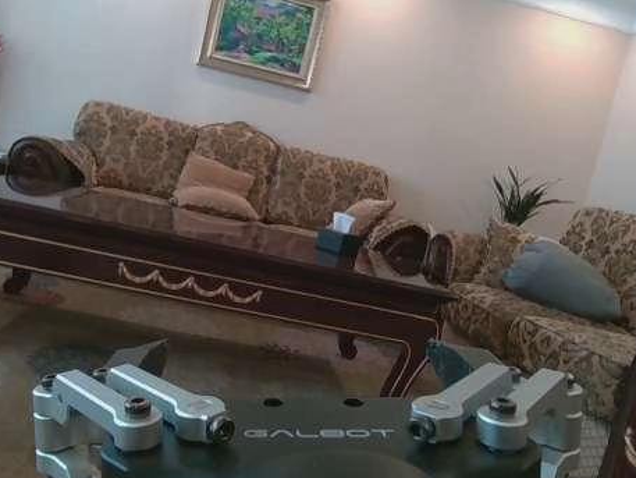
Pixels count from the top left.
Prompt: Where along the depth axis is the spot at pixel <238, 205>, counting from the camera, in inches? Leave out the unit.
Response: 118.3

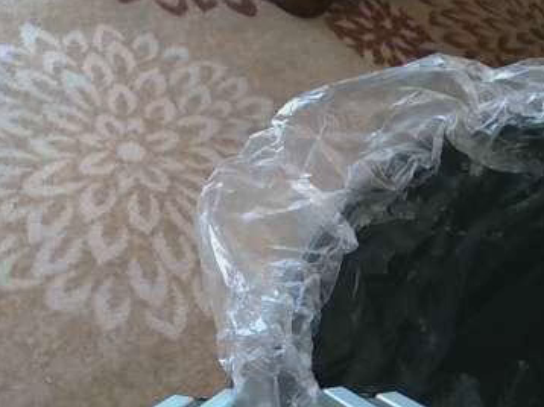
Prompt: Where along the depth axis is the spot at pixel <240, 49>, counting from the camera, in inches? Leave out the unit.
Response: 35.2

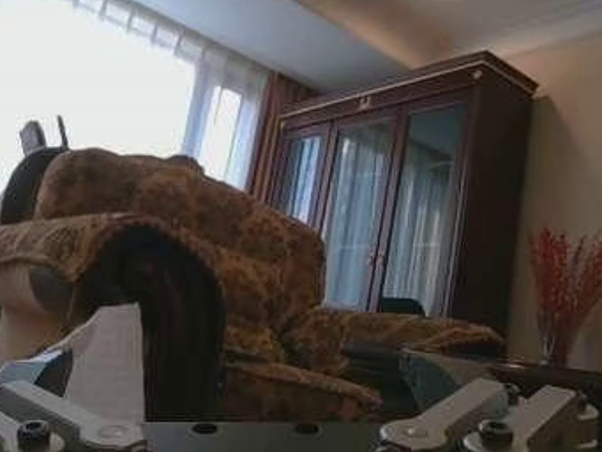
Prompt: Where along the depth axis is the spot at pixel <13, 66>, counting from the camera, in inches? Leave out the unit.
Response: 150.0

